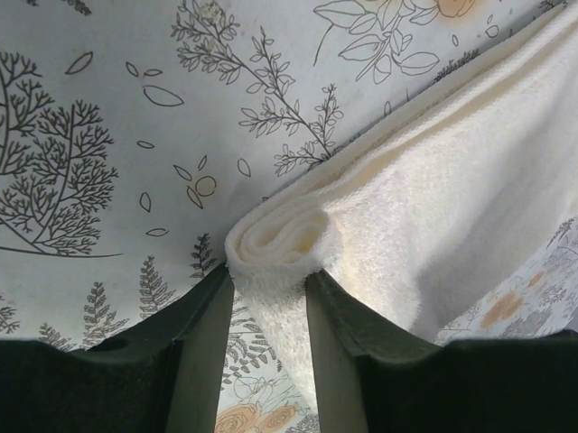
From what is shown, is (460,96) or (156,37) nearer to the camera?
(156,37)

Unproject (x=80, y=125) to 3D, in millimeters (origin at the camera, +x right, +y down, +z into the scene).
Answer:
(-52, -23, 94)

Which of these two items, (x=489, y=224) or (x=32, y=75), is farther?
(x=489, y=224)

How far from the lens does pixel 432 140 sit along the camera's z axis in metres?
0.159

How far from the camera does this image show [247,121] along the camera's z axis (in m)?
0.120

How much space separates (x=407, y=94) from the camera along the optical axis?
0.152 m

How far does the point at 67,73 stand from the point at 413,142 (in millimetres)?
121

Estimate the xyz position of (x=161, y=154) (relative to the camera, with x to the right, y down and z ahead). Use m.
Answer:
(-0.037, -0.018, 0.110)

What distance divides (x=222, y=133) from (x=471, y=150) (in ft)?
0.391

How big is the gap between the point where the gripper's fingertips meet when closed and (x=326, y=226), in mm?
29

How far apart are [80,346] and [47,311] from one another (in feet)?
0.069

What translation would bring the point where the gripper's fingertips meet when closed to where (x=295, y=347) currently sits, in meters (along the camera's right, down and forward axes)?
(0.011, 0.035, 0.016)

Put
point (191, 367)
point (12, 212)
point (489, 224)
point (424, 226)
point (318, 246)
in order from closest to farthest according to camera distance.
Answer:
point (191, 367), point (12, 212), point (318, 246), point (424, 226), point (489, 224)

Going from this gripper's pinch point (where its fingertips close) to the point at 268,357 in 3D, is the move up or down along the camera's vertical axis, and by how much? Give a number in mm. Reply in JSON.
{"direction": "down", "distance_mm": 52}

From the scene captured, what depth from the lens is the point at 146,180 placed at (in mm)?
111

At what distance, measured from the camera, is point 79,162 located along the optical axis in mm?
99

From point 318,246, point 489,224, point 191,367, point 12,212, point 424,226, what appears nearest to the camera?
point 191,367

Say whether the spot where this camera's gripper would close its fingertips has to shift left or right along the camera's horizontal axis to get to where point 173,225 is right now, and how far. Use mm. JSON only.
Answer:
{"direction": "left", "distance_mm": 29}

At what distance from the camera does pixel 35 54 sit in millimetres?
82

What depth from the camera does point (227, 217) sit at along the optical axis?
13.5 cm

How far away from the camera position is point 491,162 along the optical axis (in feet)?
0.634

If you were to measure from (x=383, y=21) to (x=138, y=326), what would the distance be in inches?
4.62

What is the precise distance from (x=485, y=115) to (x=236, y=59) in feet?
0.381

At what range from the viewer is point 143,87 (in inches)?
3.85

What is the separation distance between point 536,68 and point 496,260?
0.119 meters

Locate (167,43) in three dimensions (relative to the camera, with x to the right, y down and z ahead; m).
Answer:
(-0.030, -0.043, 0.095)

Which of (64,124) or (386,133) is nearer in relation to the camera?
(64,124)
